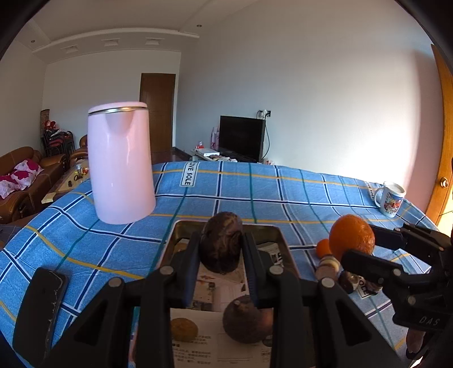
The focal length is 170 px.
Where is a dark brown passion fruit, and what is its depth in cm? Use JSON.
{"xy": [222, 243], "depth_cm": 10.2}
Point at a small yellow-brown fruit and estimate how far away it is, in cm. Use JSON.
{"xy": [184, 330], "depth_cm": 11.8}
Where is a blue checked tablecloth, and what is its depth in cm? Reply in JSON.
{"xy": [255, 192], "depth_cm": 41.5}
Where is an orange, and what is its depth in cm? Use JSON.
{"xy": [352, 238], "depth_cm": 10.3}
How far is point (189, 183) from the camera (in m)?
0.418
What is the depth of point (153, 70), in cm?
319.1
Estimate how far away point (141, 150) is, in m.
0.277
